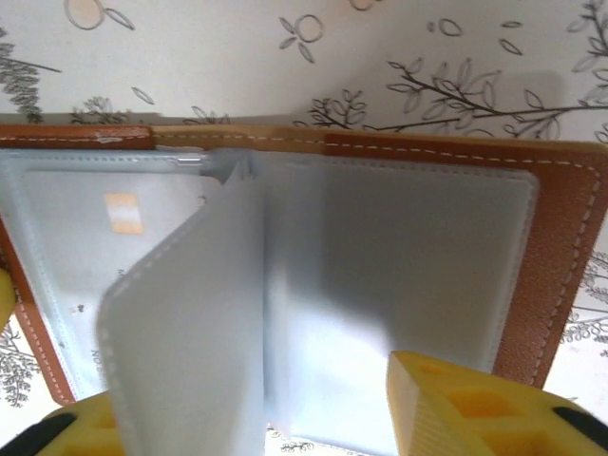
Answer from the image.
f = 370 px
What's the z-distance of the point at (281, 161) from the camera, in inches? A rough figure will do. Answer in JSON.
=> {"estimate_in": 3}
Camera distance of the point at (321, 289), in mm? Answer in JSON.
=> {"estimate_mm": 98}
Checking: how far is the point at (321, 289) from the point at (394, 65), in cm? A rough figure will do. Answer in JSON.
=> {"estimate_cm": 6}
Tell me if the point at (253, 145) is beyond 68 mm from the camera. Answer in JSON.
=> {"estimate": true}
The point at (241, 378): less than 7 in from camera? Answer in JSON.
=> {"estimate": true}
